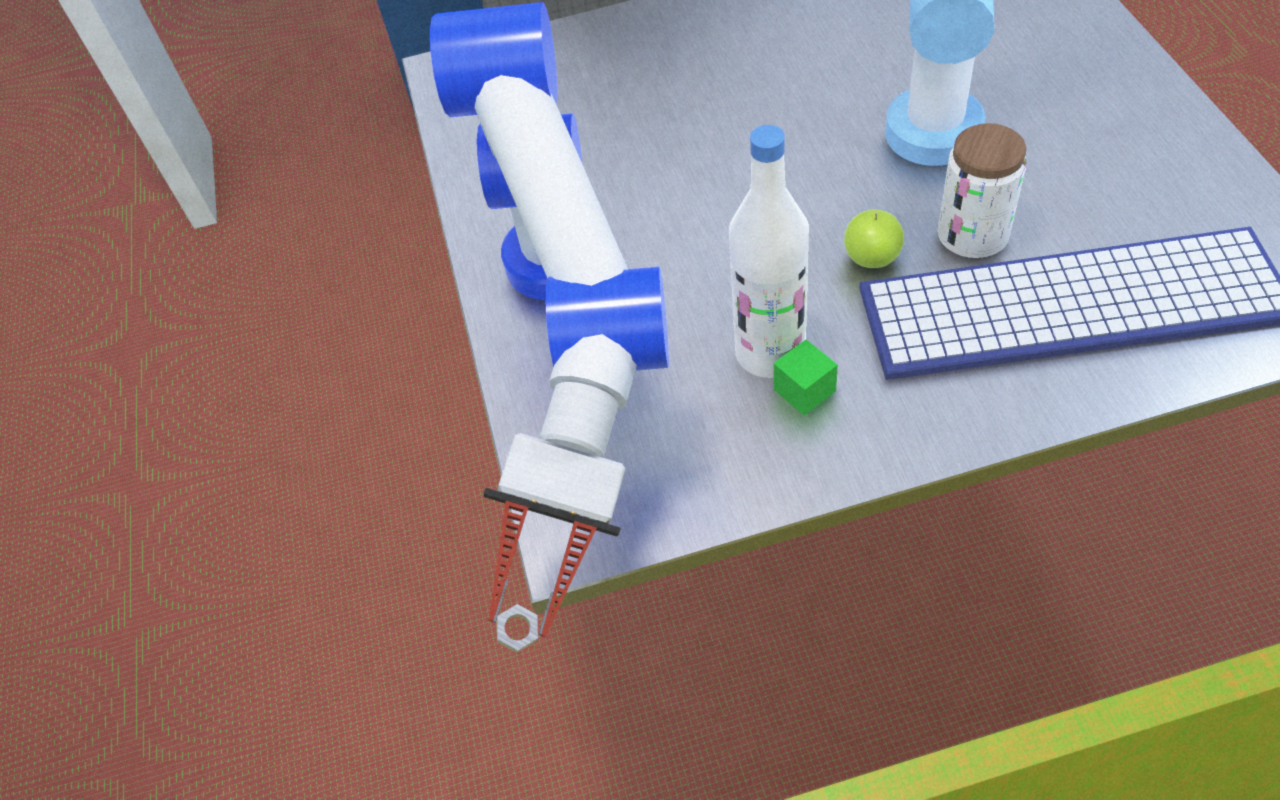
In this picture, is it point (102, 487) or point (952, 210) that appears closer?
point (952, 210)

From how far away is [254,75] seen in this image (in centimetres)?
280.4

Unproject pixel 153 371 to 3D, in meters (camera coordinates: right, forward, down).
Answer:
(-0.978, 2.264, -0.057)

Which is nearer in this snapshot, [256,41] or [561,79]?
[561,79]

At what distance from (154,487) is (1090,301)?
1.669m

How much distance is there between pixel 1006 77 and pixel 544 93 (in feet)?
2.366

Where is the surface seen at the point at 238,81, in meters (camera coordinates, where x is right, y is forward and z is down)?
(-0.997, 2.796, -0.791)

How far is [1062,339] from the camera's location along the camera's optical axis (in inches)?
46.20

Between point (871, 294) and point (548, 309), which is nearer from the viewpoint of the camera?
point (548, 309)

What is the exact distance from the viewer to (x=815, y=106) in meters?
1.448

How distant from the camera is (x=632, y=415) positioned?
119.3cm

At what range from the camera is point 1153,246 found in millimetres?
1233

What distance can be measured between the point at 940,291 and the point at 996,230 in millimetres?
92

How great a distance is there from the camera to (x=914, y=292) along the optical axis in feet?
4.034

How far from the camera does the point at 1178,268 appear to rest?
1.212m

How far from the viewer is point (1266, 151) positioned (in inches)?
90.78

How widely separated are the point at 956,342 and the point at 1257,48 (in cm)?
181.1

